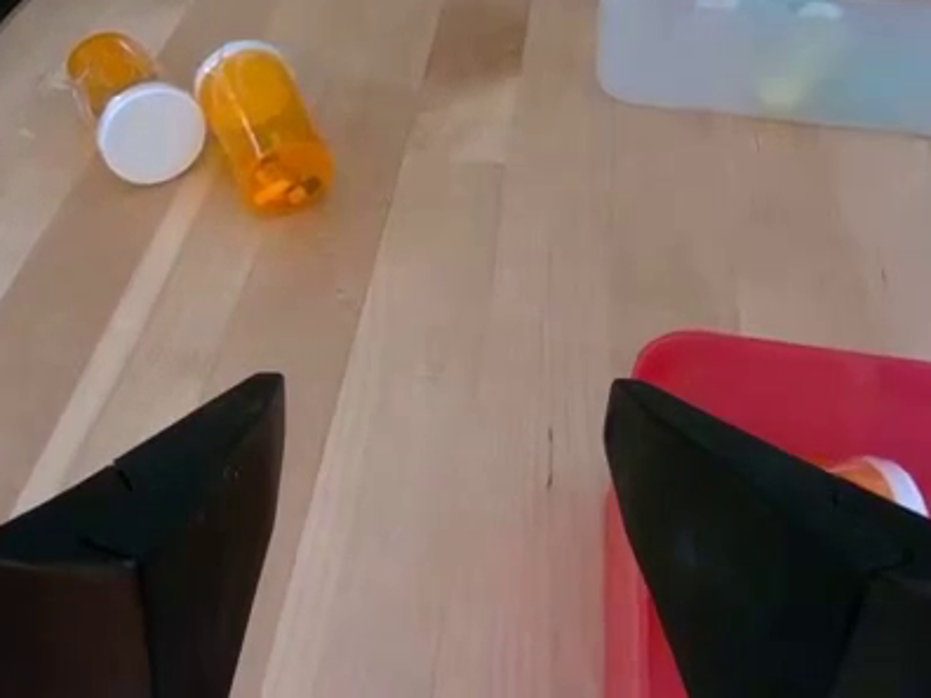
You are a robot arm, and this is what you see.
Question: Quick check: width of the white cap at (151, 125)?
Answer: Roughly 4.5 cm.

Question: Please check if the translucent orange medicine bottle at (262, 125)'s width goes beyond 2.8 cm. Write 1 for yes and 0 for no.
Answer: 1

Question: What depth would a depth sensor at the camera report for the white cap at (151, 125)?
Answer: Around 31.9 cm.

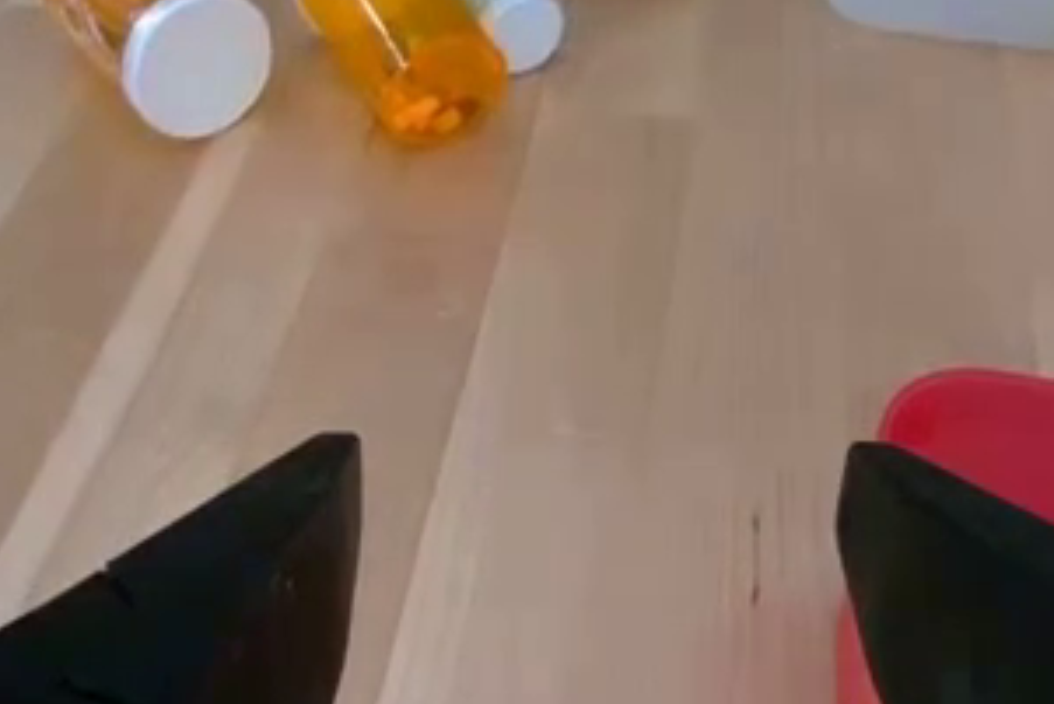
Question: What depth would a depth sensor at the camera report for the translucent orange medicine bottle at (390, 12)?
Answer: Around 33.0 cm.

